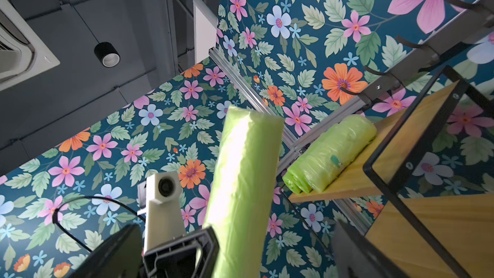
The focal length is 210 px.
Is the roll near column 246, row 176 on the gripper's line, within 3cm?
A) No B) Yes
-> B
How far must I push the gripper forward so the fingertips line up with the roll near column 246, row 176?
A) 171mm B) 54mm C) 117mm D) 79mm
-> B
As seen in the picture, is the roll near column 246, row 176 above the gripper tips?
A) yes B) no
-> A
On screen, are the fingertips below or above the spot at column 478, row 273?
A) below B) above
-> B
